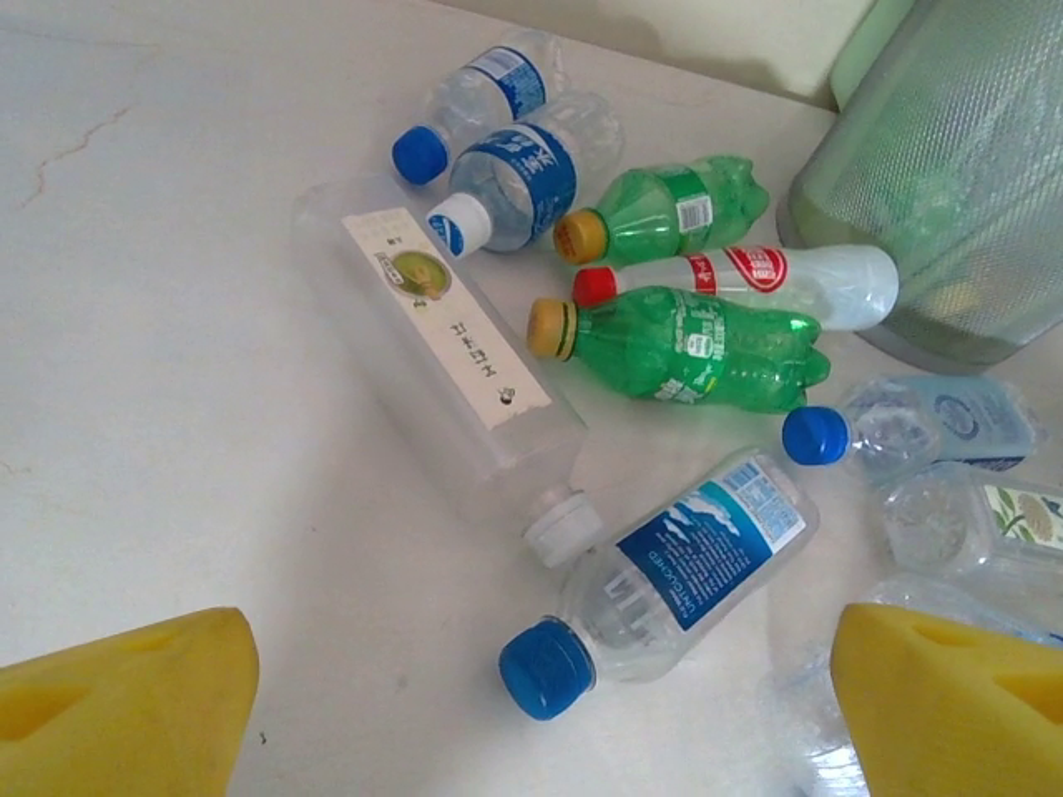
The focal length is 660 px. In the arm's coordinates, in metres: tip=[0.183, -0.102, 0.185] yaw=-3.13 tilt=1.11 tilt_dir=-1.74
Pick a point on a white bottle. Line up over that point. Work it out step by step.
White bottle: at (519, 178)
Where the gripper would land: (380, 776)
Error right in the image ≈ 0.029 m
Error up in the image ≈ 0.274 m
Image right, in the arm's axes = (cos(yaw), sin(yaw)) = (cos(-3.13), sin(-3.13)) = (-1.000, -0.012)
Image up, in the arm's axes = (-sin(yaw), cos(yaw)) = (0.012, -1.000)
Move = error right × image right + error up × image up = 0.029 × (-1.000, -0.012) + 0.274 × (0.012, -1.000) = (-0.026, -0.274) m
Target = tip + move = (0.183, -0.102) + (-0.026, -0.274) = (0.157, -0.376) m
Length of the move = √((-0.026)² + (-0.274)²) = 0.275 m
Lined up already (within 0.02 m)? 0.275 ≥ 0.02, so no
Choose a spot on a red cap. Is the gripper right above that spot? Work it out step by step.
Red cap: at (595, 283)
Where the gripper would land: (380, 776)
Error right in the image ≈ 0.085 m
Error up in the image ≈ 0.242 m
Image right, in the arm's axes = (cos(yaw), sin(yaw)) = (cos(-3.13), sin(-3.13)) = (-1.000, -0.012)
Image up, in the arm's axes = (-sin(yaw), cos(yaw)) = (0.012, -1.000)
Move = error right × image right + error up × image up = 0.085 × (-1.000, -0.012) + 0.242 × (0.012, -1.000) = (-0.082, -0.243) m
Target = tip + move = (0.183, -0.102) + (-0.082, -0.243) = (0.101, -0.345) m
Length of the move = √((-0.082)² + (-0.243)²) = 0.256 m
Lined up (within 0.02 m)? 0.256 ≥ 0.02, so no
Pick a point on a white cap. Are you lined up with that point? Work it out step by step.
White cap: at (459, 220)
Where the gripper would land: (380, 776)
Error right in the image ≈ 0.002 m
Error up in the image ≈ 0.247 m
Image right, in the arm's axes = (cos(yaw), sin(yaw)) = (cos(-3.13), sin(-3.13)) = (-1.000, -0.012)
Image up, in the arm's axes = (-sin(yaw), cos(yaw)) = (0.012, -1.000)
Move = error right × image right + error up × image up = 0.002 × (-1.000, -0.012) + 0.247 × (0.012, -1.000) = (0.001, -0.247) m
Target = tip + move = (0.183, -0.102) + (0.001, -0.247) = (0.184, -0.349) m
Length of the move = √(0.001² + (-0.247)²) = 0.247 m
Lined up (within 0.02 m)? 0.247 ≥ 0.02, so no
